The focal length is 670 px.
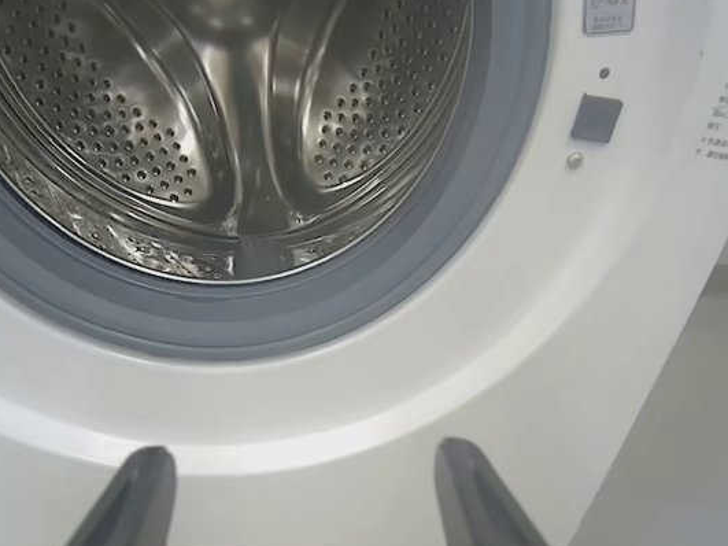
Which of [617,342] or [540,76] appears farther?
[617,342]

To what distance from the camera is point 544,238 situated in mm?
384

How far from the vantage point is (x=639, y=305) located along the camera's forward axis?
40.3cm

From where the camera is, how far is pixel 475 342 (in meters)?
0.411

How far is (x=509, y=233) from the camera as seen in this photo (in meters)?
0.382

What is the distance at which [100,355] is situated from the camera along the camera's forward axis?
1.248ft

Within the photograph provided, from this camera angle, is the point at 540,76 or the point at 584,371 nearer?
the point at 540,76

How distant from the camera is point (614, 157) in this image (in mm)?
365

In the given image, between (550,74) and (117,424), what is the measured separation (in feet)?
1.031

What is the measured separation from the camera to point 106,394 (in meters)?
0.395

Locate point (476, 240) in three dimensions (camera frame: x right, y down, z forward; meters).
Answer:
(0.062, -0.016, 0.383)

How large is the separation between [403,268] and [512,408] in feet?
0.403

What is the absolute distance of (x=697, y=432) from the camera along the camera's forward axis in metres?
0.894

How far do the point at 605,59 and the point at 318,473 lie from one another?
0.950ft

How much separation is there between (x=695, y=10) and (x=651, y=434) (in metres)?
0.675

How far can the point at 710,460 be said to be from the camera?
853mm

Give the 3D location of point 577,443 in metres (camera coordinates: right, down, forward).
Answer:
(0.144, 0.116, 0.455)

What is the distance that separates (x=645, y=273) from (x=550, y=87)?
0.122m

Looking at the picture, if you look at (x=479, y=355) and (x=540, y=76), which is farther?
(x=479, y=355)

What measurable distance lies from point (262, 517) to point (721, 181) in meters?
0.345

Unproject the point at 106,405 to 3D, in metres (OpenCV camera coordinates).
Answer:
(-0.156, 0.081, 0.398)
